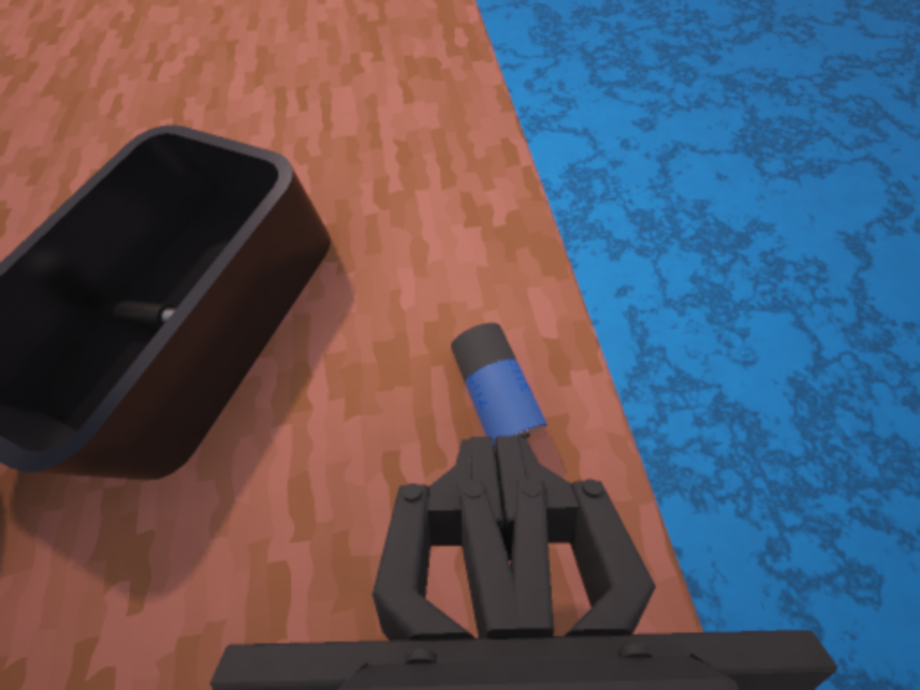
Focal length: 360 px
- Suppose you drive the end effector forward by 0.02 m. Would you still come up short of the battery? (yes/no)
- yes
- In gripper coordinates, how is the tray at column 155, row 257 offset from the fingertips? No need to be exact.
- 0.19 m to the left, 0.02 m up and 0.13 m forward in the gripper frame.
- My fingers need to get to the surface at column 428, row 51. Left or right, up or down, forward or back, by how much each? No need to be exact.
- The move is 0.03 m to the left, 0.14 m up and 0.29 m forward.
- Is the surface at column 358, row 349 left or right of the robot hand?
- Left, that's it.
- How far are you from the surface at column 392, row 326? Measure from the fingertips. No need to be exact.
- I'd put it at 0.10 m.
- Looking down the gripper's axis, how far ahead of the tips is the surface at column 358, row 349? No need to be exact.
- Something like 0.08 m.
